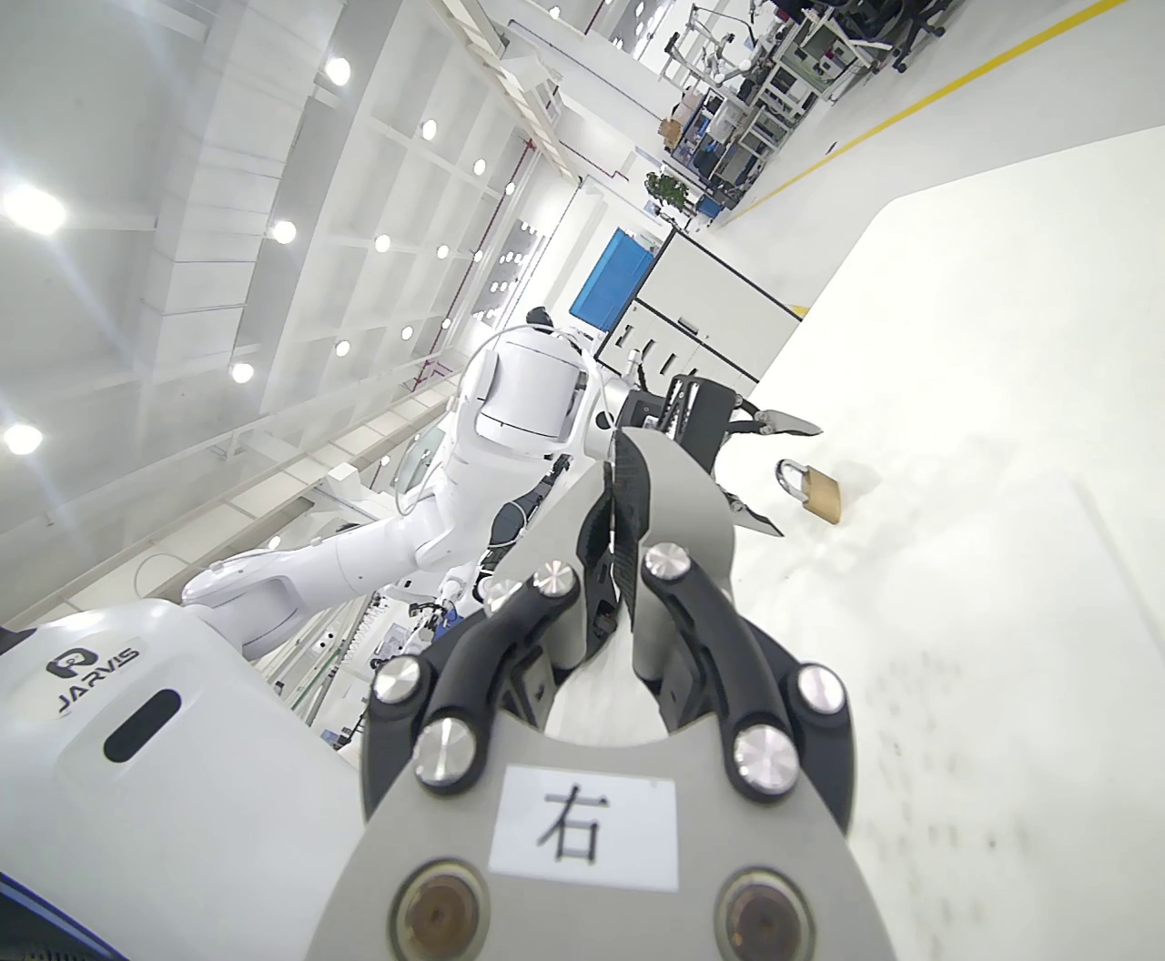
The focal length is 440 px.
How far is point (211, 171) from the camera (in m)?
2.774
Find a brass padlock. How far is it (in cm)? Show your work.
Pixel: (815, 489)
Edges: (776, 470), (840, 505)
Size in the image = sqrt((840 - 776)^2 + (505 - 470)^2) = 73 px
Real size: about 6.2 cm
Depth = focal length * real size / size in the image = 440 * 6.2 / 73 = 37.4 cm
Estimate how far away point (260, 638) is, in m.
0.530
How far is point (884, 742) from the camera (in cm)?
22.9
